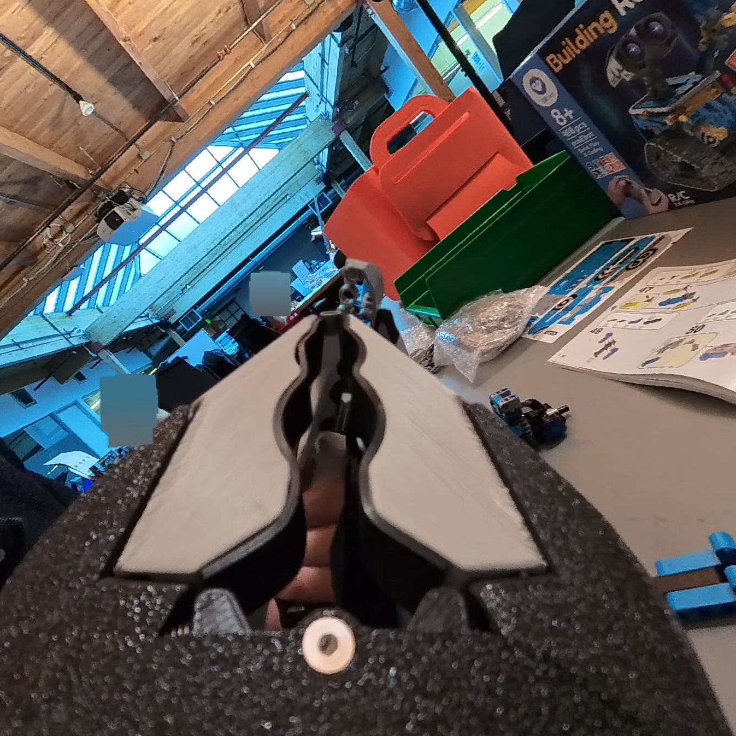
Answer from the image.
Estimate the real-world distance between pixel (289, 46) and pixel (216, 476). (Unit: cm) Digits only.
574.6
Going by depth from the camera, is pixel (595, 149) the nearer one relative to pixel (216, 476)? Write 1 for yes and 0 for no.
0
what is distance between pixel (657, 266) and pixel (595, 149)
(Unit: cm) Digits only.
17.0
